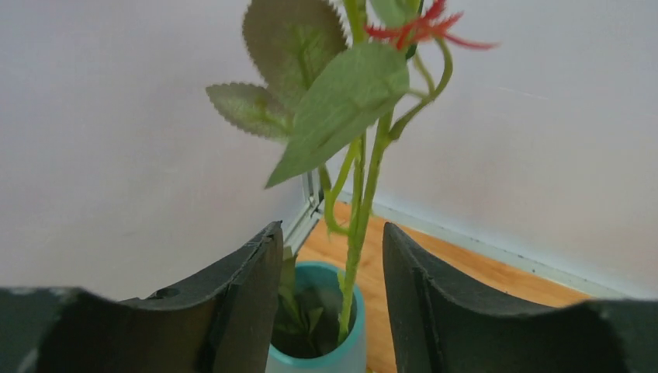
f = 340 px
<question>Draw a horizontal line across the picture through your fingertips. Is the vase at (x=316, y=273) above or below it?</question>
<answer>below</answer>
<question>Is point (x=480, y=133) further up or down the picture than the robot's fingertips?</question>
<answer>up</answer>
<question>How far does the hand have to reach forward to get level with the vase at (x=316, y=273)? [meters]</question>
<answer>0.023 m</answer>
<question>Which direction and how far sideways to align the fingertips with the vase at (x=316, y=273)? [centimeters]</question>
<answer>left by 1.2 cm</answer>
